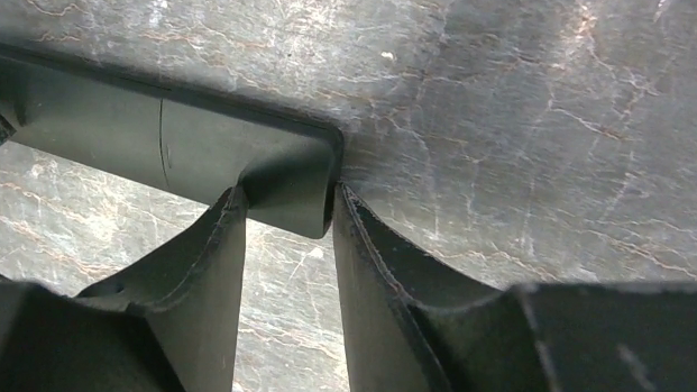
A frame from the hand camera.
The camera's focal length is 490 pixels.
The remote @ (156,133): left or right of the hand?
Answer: left
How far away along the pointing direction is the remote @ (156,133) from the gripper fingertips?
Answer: 2.1 centimetres
